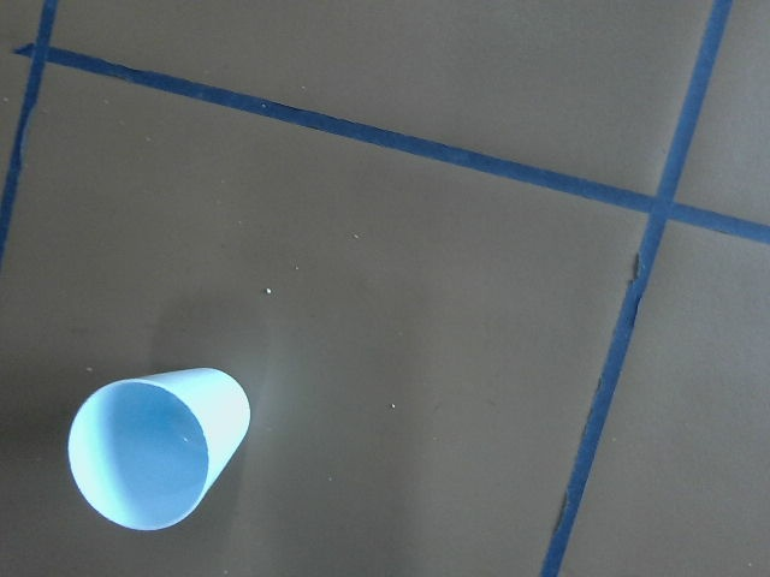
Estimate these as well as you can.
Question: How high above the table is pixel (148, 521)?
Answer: 8.0cm.

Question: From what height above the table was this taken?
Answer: 34.0cm.

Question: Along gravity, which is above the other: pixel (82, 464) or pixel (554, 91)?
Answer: Pixel (82, 464).

